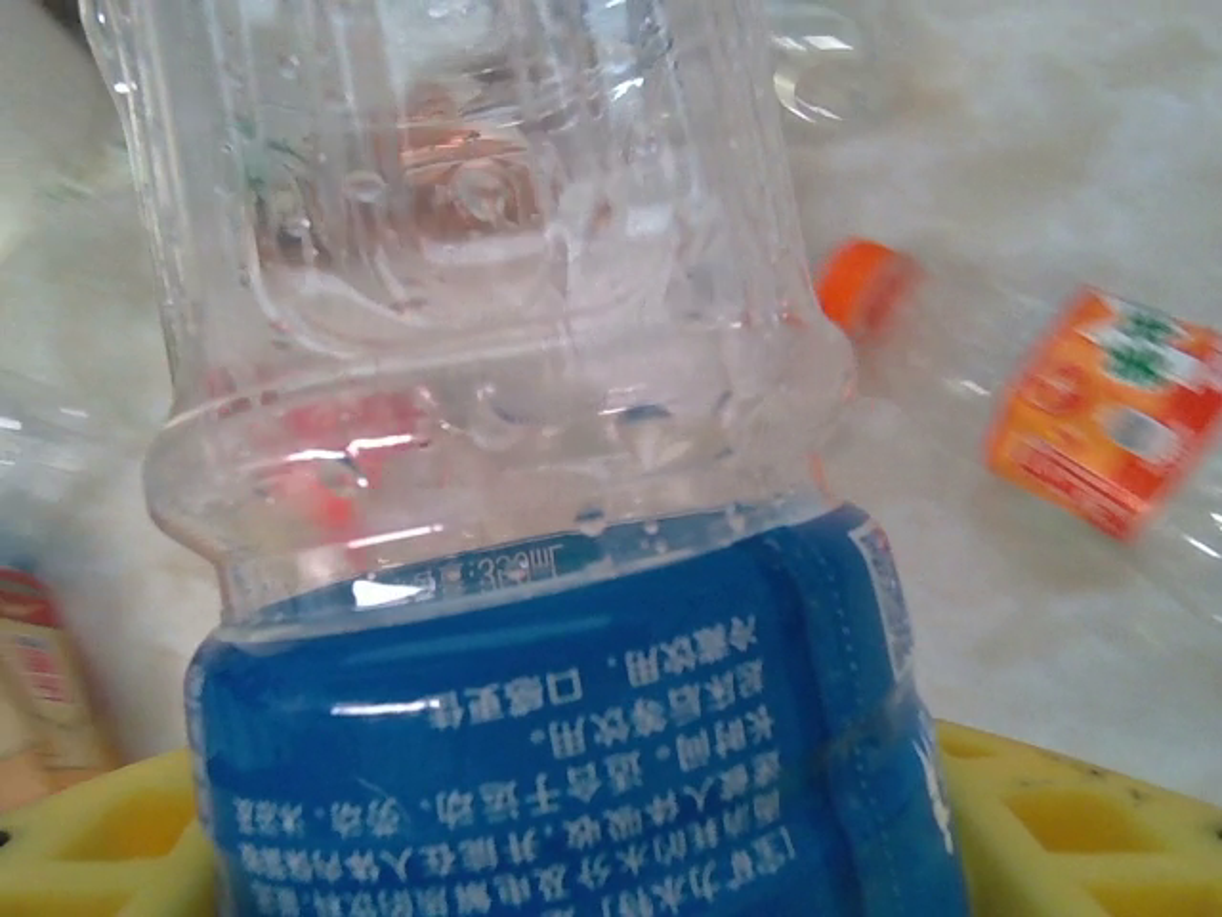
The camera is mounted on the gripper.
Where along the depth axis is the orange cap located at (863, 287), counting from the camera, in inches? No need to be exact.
9 in.
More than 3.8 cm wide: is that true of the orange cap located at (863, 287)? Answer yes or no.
No.
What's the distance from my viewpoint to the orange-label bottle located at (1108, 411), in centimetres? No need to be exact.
17 cm.
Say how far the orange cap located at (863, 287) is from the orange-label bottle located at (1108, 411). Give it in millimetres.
81 mm.
